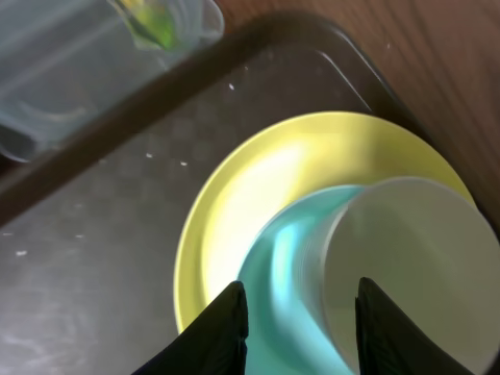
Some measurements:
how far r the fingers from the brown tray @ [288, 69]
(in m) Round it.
0.16
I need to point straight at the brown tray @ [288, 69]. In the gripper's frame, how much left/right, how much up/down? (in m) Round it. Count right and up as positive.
(-0.01, 0.05)
